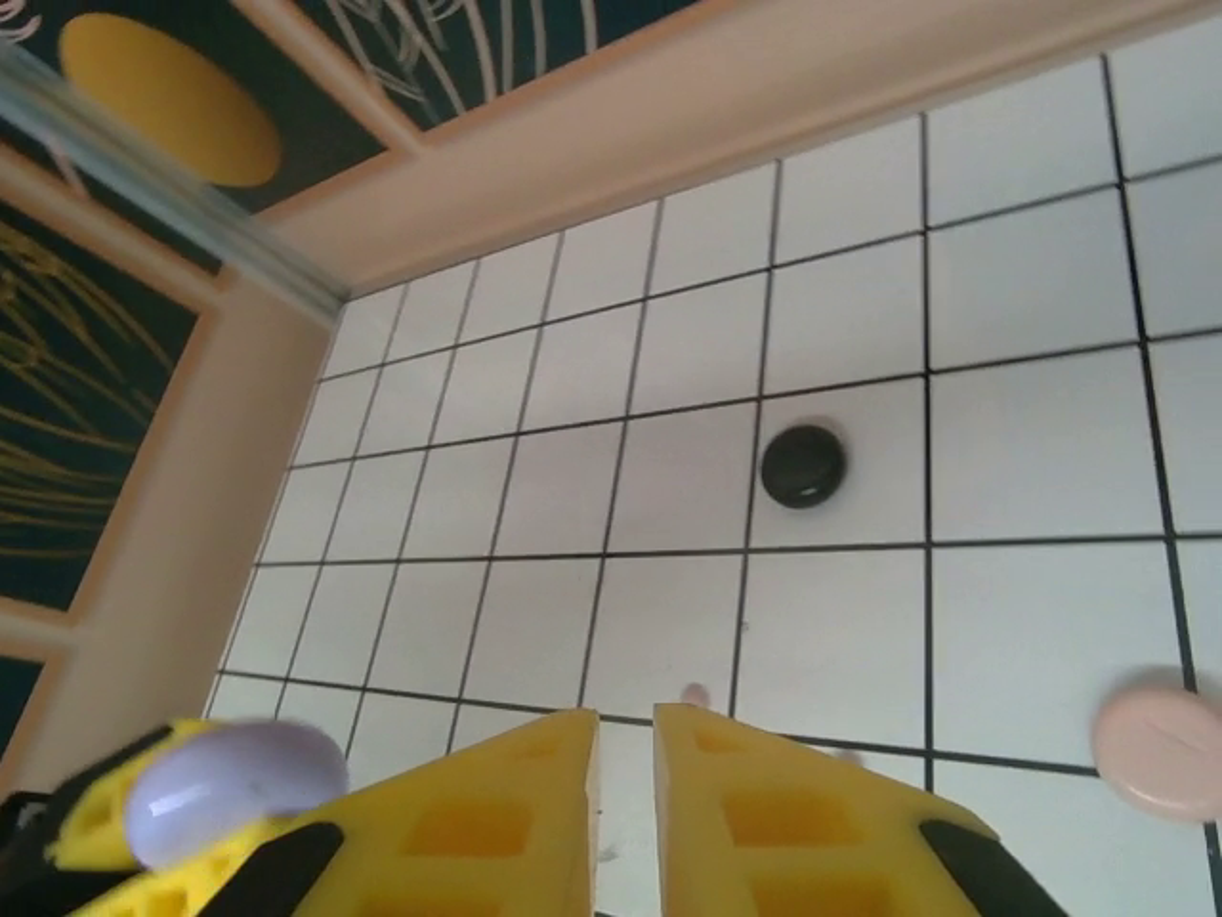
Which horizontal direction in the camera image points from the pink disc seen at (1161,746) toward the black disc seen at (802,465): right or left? Left.
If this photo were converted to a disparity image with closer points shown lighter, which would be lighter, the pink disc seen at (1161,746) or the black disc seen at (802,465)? The pink disc.
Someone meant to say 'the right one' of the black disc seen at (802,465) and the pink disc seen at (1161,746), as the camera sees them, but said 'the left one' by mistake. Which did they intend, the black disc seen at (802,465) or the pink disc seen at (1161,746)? The pink disc.
